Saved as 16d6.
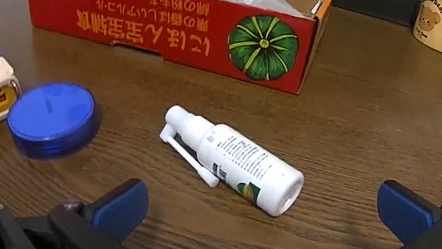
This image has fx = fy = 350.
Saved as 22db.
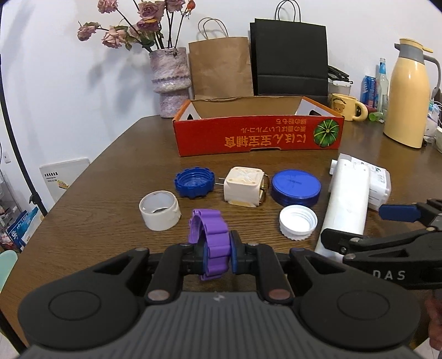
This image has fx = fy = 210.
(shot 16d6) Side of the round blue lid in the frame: left.
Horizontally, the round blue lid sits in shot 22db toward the right.
